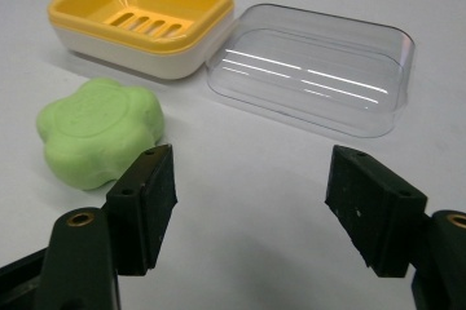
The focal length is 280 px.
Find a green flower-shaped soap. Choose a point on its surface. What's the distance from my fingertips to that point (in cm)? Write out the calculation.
Where the fingertips would meet: pixel (249, 171), depth ≈ 11.2 cm
Green flower-shaped soap: pixel (100, 129), depth ≈ 13.4 cm
Ahead = object depth - fingertip depth = 13.4 - 11.2 = 2.2 cm
Right of the fingertips ≈ -6.9 cm
Down from the fingertips ≈ -1.8 cm
Total distance = √(ahead² + right² + down²) = √(2.2² + (-6.9)² + (-1.8)²) = 7.5 cm
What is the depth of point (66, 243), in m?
0.058
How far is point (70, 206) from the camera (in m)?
0.149
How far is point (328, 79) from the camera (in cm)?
20.2
